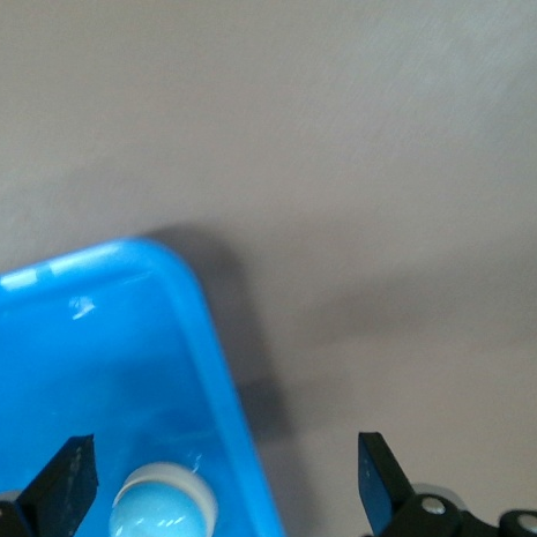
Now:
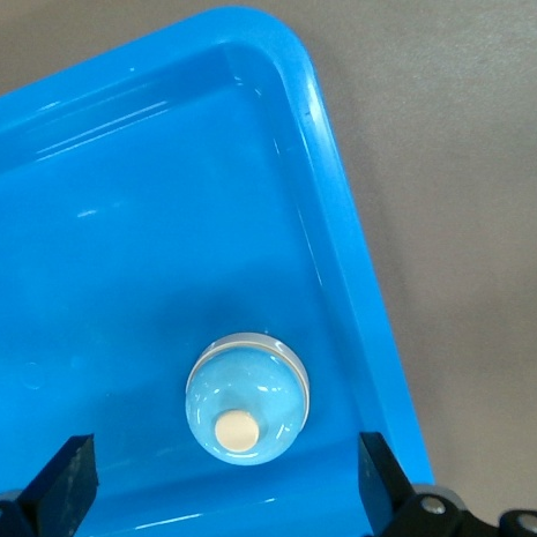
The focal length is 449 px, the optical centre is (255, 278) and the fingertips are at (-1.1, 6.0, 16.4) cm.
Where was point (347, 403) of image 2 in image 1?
[244, 518]
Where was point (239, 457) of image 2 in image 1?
out of view
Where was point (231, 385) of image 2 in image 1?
[142, 521]
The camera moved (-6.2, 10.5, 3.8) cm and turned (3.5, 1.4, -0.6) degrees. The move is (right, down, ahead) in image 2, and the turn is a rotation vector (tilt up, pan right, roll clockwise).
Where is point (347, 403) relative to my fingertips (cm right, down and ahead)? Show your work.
In image 1: (244, 518)
Lens distortion: small
Without the rotation = (244, 518) rotated by (-3.5, -1.4, 0.6) degrees = (230, 555)
Shift in y = 555 - 403 = 152 px
Pixels from centre = 555 - 278 = 277 px
Depth = (focal length × move down - pixels from centre × move ahead) / shift = (449 × 10.5 - 277 × 3.8) / 152 = (4714.5 - 1052.6) / 152 = 3661.9 / 152 = 24.1 cm
Right of the camera = (x - centre x) × depth / focal length = (347 - 255) × 24.1 / 449 = 4.9 cm
Down from the camera = (y - centre y) × depth / focal length = (403 - 278) × 24.1 / 449 = 6.7 cm
From the fingertips = (right, down, depth) - fingertips = (4.9, 6.7, 24.1) - (-1.1, 6.0, 16.4) = (6.0, 0.7, 7.7) cm
Between the fingers? no
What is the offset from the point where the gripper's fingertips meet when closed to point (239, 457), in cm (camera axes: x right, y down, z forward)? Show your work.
In image 1: out of view, so can't triangulate
Estimated depth ≈ 20.9 cm
Right of the camera = (x - centre x) × depth / focal length = (239 - 255) × 20.9 / 449 = -0.7 cm
Down from the camera = (y - centre y) × depth / focal length = (457 - 278) × 20.9 / 449 = 8.3 cm
From the fingertips = (right, down, depth) - fingertips = (-0.7, 8.3, 20.9) - (-1.1, 6.0, 16.4) = (0.4, 2.3, 4.5) cm
Between the fingers? no
